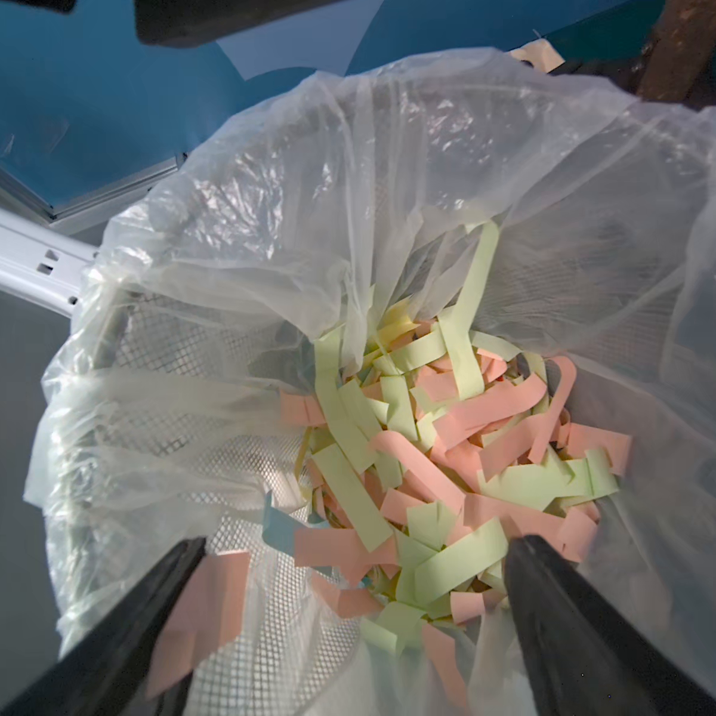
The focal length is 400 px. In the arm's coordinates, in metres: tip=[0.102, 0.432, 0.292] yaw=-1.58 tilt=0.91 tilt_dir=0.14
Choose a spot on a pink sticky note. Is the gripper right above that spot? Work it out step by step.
Pink sticky note: pixel (204, 622)
Going straight down, the gripper lands at: (404, 544)
Error right in the image ≈ -0.029 m
Error up in the image ≈ -0.010 m
Image right, in the arm's axes = (cos(yaw), sin(yaw)) = (cos(-1.58), sin(-1.58)) = (-0.009, -1.000)
Image up, in the arm's axes = (-sin(yaw), cos(yaw)) = (1.000, -0.009)
Move = error right × image right + error up × image up = -0.029 × (-0.009, -1.000) + (-0.010) × (1.000, -0.009) = (-0.010, 0.029) m
Target = tip + move = (0.102, 0.432) + (-0.010, 0.029) = (0.092, 0.461) m
Distance to move = √((-0.010)² + 0.029²) = 0.031 m
Lined up (within 0.02 m)? 0.031 ≥ 0.02, so no
